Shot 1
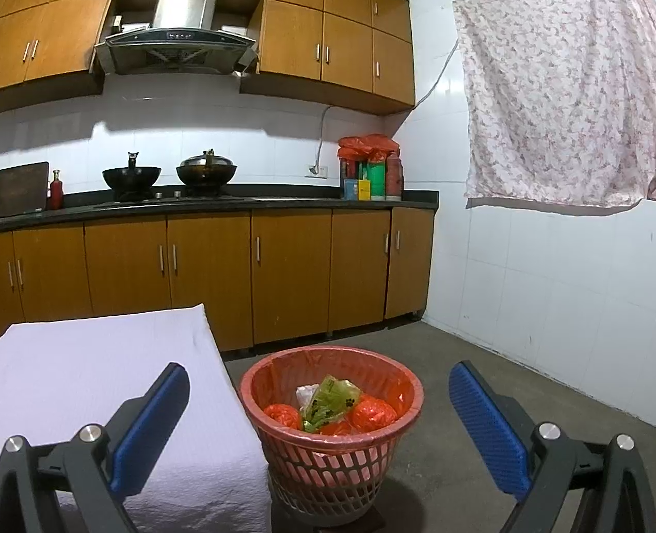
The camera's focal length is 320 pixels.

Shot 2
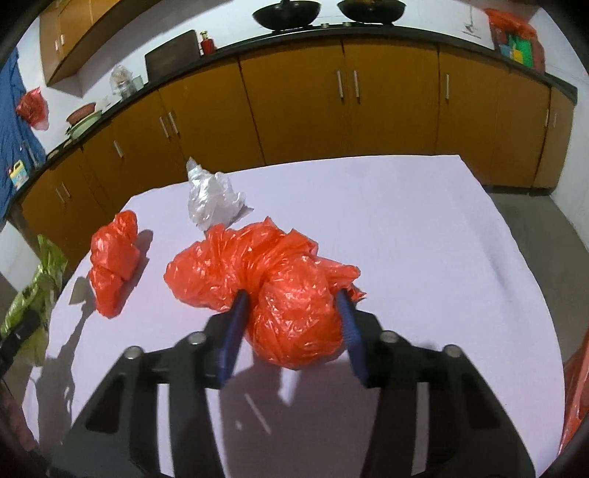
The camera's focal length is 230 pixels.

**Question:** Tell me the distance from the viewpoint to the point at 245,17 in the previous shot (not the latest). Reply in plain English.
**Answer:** Somewhere near 1.6 m.

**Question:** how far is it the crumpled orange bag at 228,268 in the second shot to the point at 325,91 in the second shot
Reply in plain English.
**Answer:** Approximately 0.8 m.

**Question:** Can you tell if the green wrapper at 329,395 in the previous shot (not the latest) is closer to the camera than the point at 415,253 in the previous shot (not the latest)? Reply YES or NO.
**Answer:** YES

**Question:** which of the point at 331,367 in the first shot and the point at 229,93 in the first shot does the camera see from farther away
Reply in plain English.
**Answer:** The farther one is the point at 229,93 in the first shot.

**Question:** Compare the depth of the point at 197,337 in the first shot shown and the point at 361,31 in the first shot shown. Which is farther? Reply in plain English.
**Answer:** Looks like the point at 361,31 in the first shot shown.

